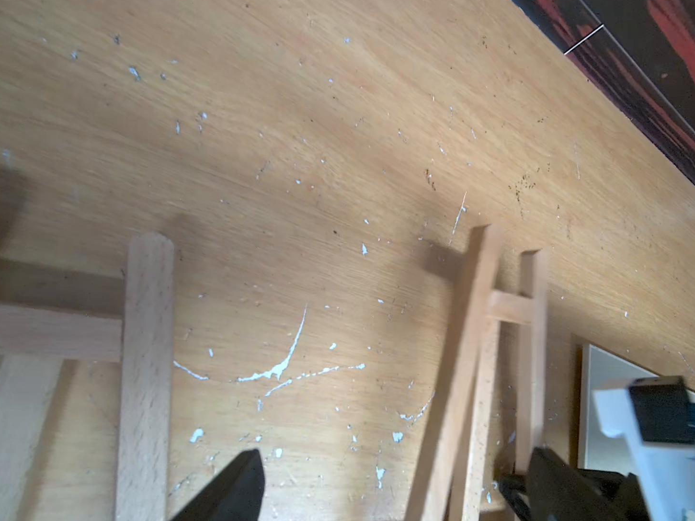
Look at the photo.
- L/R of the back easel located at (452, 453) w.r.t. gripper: right
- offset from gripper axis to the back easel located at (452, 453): 0.043 m to the right, then 0.103 m down
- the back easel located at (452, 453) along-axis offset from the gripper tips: 0.082 m
